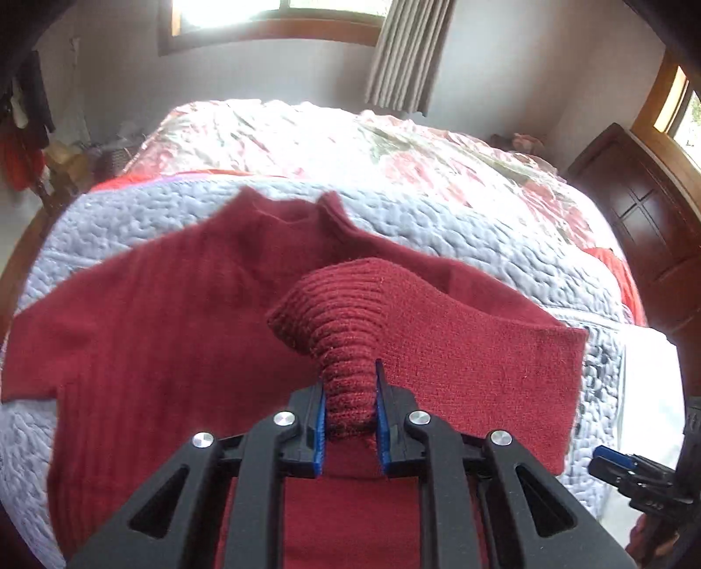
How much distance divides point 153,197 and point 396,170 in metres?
0.701

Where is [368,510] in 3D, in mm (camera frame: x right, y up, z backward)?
(14, -177, -171)

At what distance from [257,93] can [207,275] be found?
166.9 centimetres

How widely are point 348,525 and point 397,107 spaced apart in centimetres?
170.9

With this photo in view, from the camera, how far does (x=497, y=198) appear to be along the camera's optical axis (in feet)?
2.536

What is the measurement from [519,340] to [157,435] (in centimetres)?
33.0

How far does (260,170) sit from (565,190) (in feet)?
3.828

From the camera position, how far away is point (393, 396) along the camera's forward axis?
9.4 cm

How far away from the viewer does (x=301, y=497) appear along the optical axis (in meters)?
0.170

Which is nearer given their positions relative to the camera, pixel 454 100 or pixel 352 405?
pixel 352 405

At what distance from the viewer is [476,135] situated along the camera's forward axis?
1.421m

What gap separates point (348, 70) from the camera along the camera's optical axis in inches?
44.89

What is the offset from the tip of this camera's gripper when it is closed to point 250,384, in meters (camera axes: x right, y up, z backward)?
(-0.087, -0.040, -0.080)

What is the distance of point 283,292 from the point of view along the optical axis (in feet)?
0.805

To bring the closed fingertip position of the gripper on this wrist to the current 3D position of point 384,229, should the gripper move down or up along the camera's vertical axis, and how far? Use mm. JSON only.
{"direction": "up", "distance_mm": 104}

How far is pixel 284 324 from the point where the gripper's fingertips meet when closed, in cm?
4.0

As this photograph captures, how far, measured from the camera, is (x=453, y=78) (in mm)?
1071

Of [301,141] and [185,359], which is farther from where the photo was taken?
[301,141]

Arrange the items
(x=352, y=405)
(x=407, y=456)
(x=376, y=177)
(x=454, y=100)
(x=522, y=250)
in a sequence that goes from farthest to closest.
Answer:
(x=454, y=100)
(x=376, y=177)
(x=522, y=250)
(x=352, y=405)
(x=407, y=456)

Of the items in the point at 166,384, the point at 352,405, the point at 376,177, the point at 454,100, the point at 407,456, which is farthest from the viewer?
the point at 454,100

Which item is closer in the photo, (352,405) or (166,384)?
(352,405)

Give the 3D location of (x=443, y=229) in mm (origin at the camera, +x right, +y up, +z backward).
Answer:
(102, 76, -279)

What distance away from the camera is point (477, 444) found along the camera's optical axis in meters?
0.070

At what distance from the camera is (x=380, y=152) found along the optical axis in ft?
2.682

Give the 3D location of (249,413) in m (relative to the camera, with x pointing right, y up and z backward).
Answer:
(-0.085, -0.097, -0.197)

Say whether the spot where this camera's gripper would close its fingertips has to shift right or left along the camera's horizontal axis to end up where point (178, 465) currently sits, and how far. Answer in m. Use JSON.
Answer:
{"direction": "left", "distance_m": 0.048}

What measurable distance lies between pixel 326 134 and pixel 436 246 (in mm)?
771
